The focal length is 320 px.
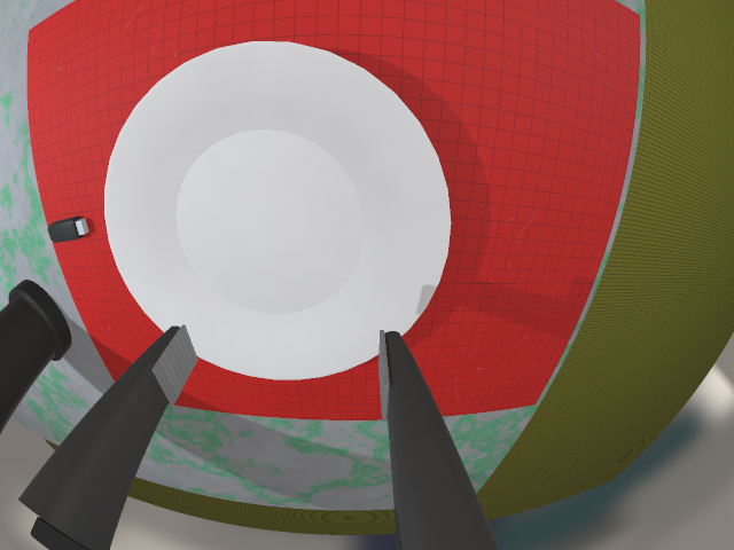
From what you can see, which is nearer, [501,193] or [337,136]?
[337,136]

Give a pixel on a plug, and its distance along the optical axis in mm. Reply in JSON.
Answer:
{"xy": [68, 229], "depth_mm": 155}

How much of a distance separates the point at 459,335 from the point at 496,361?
50mm

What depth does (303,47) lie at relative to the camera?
11.1cm

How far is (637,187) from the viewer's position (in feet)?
3.621

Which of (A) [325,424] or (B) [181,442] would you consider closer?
(A) [325,424]

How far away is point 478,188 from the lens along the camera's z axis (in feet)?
0.555

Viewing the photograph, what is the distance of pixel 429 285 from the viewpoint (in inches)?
6.82

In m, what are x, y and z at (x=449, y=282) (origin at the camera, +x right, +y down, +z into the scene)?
(0.053, 0.005, 0.199)

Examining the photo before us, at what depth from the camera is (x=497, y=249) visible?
7.43 inches

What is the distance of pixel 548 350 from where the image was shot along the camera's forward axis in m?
0.237

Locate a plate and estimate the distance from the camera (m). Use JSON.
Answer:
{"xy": [278, 210], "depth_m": 0.167}

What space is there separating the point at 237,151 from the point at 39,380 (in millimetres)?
465

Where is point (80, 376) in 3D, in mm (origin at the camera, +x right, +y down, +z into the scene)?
(-328, 116, 245)

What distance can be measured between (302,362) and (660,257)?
2093 millimetres

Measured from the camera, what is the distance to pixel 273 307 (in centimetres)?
19.8

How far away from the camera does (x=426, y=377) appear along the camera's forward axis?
0.242 m

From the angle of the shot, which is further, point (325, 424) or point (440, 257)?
point (325, 424)

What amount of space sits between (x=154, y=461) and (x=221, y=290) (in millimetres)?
368
